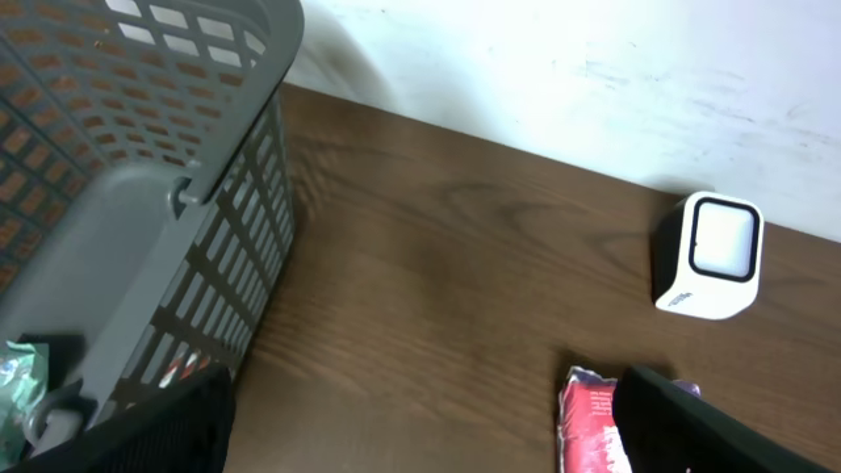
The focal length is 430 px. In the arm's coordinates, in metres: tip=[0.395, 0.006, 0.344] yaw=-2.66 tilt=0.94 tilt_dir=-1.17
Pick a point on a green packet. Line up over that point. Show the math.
Green packet: at (21, 355)
Where the gripper would land: (379, 440)
Offset right in the image ≈ -0.307 m
Offset up in the image ≈ 0.058 m
Image right, in the arm's axes = (cos(yaw), sin(yaw)) = (cos(-2.66), sin(-2.66)) = (-0.886, -0.463)
Image up, in the arm's axes = (-sin(yaw), cos(yaw)) = (0.463, -0.886)
Move = offset right × image right + offset up × image up = -0.307 × (-0.886, -0.463) + 0.058 × (0.463, -0.886) = (0.299, 0.091) m
Target = tip + move = (0.395, 0.006) + (0.299, 0.091) = (0.694, 0.097) m
Distance to move = √(0.299² + 0.091²) = 0.313 m
Lined up already (within 0.02 m)? 0.313 ≥ 0.02, so no
